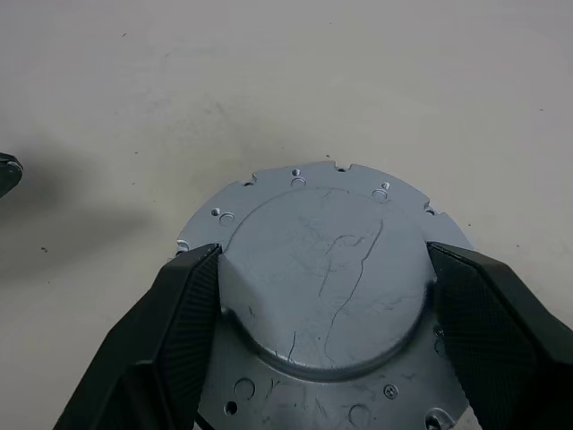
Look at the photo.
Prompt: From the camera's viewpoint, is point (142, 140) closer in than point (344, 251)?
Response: no

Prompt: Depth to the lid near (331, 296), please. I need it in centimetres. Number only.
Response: 9.0

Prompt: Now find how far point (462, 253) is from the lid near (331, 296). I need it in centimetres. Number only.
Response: 3.4

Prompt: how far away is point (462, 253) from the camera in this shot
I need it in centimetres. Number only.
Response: 8.7

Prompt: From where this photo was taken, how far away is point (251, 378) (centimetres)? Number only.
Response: 8.2

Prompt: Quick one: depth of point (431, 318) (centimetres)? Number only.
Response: 9.1

